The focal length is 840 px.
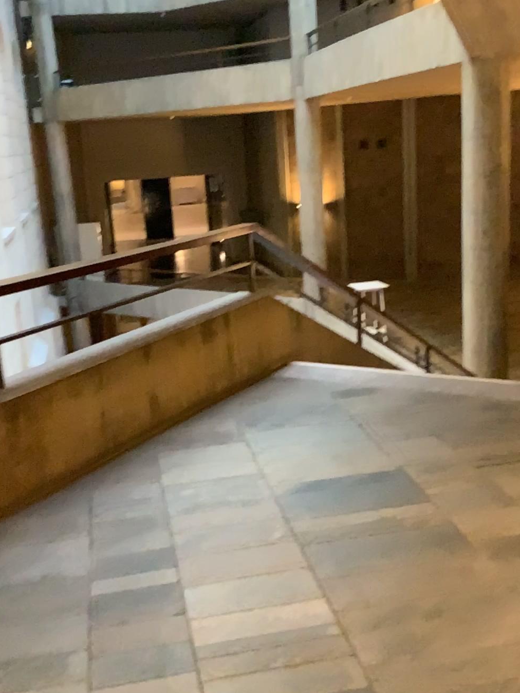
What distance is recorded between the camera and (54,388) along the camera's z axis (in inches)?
150

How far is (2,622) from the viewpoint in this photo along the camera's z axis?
2740mm

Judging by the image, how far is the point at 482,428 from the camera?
4194 millimetres

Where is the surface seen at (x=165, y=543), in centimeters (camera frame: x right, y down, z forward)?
(-36, 74, 319)

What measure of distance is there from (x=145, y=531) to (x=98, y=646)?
0.75 metres

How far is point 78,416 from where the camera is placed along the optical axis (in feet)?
12.9

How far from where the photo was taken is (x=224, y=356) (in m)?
4.94

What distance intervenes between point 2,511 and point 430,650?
1883mm

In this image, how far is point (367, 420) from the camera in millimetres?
4395

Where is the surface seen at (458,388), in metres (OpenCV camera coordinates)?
(1.15, 0.25, 4.86)

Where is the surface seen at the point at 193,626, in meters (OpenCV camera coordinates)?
(-0.21, 0.87, 2.65)

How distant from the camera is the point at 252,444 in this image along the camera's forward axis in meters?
4.15

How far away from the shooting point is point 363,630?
2.58 metres

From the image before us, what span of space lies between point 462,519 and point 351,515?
1.41ft

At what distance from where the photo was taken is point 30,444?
3.67m
